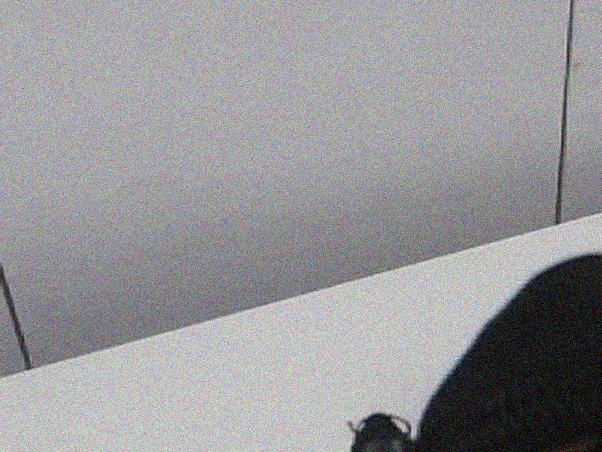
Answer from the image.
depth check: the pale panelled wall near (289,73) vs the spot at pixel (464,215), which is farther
the spot at pixel (464,215)
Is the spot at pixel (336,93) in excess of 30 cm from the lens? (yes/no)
yes
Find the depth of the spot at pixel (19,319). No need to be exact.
roughly 58 cm
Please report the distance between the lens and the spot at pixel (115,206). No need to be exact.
roughly 57 cm
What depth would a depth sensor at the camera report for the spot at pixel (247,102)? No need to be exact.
roughly 56 cm
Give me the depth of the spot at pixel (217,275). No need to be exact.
roughly 61 cm
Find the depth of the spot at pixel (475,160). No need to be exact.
roughly 63 cm
